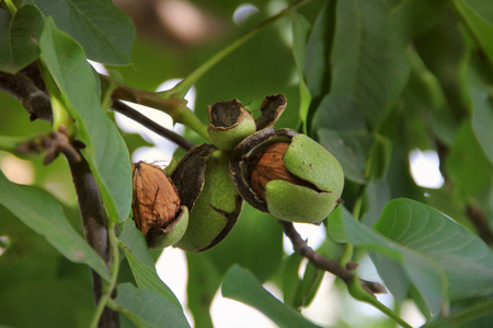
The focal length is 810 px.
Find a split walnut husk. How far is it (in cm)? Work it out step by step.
Pixel: (157, 206)
Endpoints: (142, 162), (170, 244)
Size in the image = sqrt((170 - 142)^2 + (244 - 162)^2) = 87 px
Physical size: about 3.7 cm
Depth = focal length * physical size / size in the image = 810 * 3.7 / 87 = 34.4 cm
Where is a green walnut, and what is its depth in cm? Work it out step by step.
Pixel: (287, 175)
Endpoints: (233, 151), (340, 198)
Size in the image = sqrt((340 - 233)^2 + (198 - 151)^2) = 117 px
Physical size: about 5.1 cm
Depth = focal length * physical size / size in the image = 810 * 5.1 / 117 = 35.3 cm
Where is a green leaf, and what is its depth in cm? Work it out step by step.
Pixel: (90, 119)
Endpoints: (48, 19), (127, 215)
Size in the image = sqrt((127 - 48)^2 + (215 - 19)^2) = 211 px
Physical size: about 8.0 cm
Depth = focal length * physical size / size in the image = 810 * 8.0 / 211 = 30.7 cm
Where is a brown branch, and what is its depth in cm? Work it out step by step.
Pixel: (327, 261)
Endpoints: (281, 223), (386, 292)
Size in the image = sqrt((386 - 281)^2 + (292 - 223)^2) = 126 px
Physical size: about 6.1 cm
Depth = focal length * physical size / size in the image = 810 * 6.1 / 126 = 39.2 cm
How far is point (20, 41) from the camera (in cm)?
33.5
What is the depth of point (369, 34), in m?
0.453
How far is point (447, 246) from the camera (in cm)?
33.1
